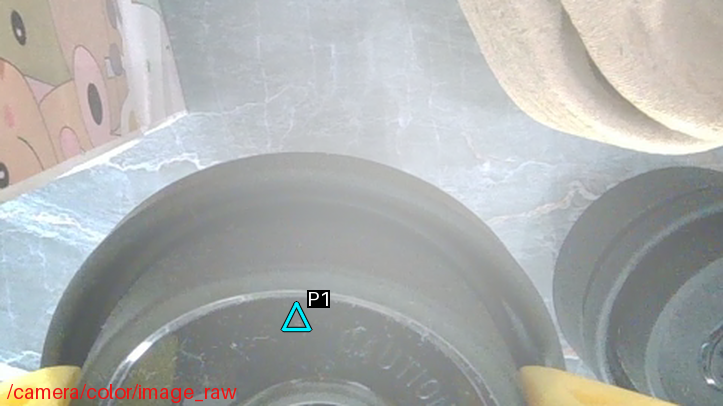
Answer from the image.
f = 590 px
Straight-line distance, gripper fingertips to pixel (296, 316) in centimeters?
Pixel (296, 316) is 2.1 centimeters away.
